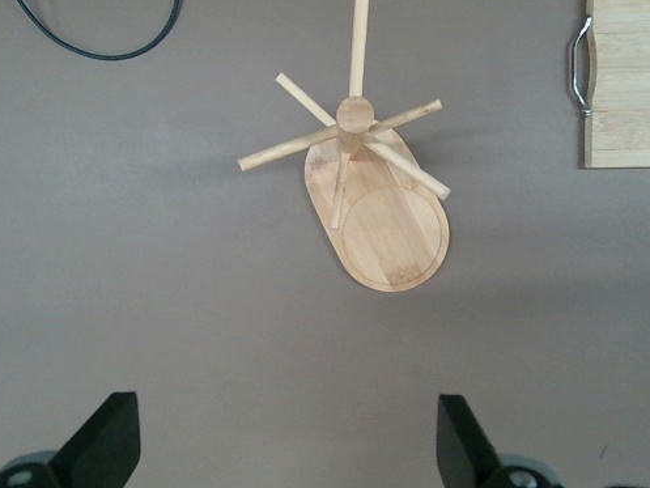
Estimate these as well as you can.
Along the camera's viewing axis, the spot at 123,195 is 621 millimetres out.
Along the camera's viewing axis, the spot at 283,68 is 605 millimetres out.
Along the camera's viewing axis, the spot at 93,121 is 612 millimetres out.
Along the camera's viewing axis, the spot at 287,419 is 647 millimetres out.
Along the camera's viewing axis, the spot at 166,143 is 614 millimetres out.
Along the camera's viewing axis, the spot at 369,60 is 603 millimetres out.
